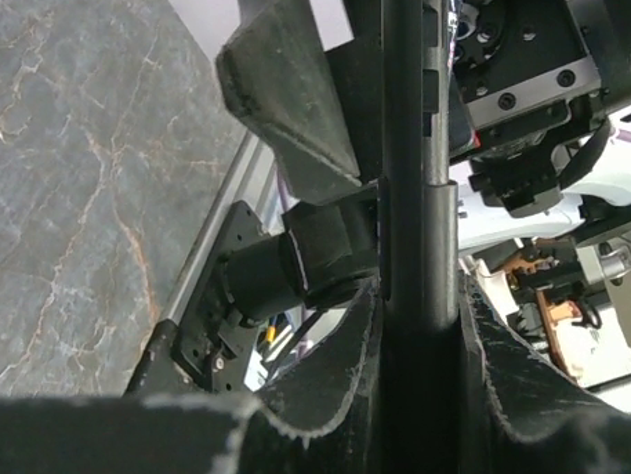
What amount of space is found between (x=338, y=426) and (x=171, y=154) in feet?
1.636

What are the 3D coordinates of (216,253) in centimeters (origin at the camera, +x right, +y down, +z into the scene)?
(-7.9, 1.3, 52.3)

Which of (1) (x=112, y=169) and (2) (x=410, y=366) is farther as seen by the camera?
(1) (x=112, y=169)

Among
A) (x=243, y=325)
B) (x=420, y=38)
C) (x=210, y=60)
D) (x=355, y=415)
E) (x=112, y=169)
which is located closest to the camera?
(x=355, y=415)

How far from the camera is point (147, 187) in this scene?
49.0 cm

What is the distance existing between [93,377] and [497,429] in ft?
1.169

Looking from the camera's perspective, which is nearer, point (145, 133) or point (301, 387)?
point (301, 387)

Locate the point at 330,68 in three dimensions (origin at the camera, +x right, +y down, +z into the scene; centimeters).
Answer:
(0.6, -5.6, 20.0)

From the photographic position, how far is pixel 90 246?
16.37 inches

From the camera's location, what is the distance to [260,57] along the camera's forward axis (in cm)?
13.7

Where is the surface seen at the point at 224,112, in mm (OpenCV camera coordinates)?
(-92, -131, 650)

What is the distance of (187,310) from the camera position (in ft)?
1.548

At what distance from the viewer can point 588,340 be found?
11.293ft

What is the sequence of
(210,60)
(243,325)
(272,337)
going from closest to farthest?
(243,325) → (272,337) → (210,60)

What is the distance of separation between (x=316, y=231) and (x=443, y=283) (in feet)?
1.178

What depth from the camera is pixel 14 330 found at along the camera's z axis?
34.8 centimetres

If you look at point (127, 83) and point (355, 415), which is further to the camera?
point (127, 83)

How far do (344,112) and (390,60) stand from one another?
98mm

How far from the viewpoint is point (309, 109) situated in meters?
0.159

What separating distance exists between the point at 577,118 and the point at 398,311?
21.2cm

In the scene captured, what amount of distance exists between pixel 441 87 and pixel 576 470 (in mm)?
74

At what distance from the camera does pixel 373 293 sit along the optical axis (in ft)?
0.430

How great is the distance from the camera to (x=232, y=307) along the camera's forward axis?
0.504m
